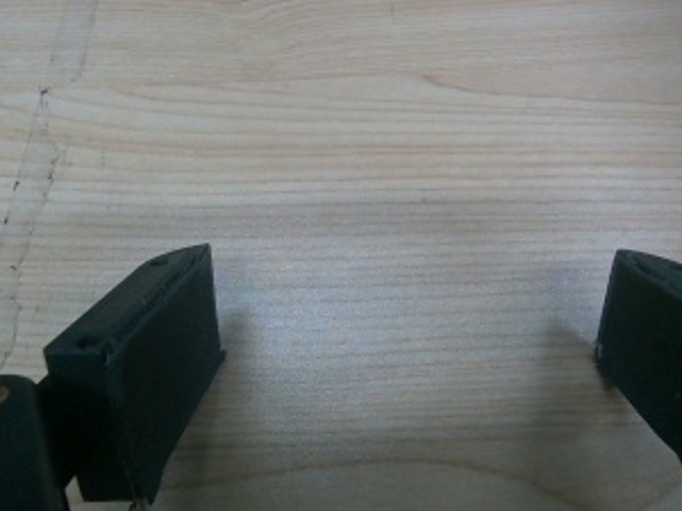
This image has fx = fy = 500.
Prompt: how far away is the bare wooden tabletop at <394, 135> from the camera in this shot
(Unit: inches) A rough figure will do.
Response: approx. 6 inches

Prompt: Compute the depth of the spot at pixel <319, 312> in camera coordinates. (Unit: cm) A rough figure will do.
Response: approx. 14 centimetres

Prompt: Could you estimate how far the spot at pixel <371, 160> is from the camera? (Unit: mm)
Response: approx. 160 millimetres

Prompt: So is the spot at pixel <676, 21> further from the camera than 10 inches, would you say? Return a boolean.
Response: false

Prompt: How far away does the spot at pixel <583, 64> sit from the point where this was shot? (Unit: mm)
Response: approx. 172 millimetres

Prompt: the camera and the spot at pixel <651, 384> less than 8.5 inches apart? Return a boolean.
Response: true

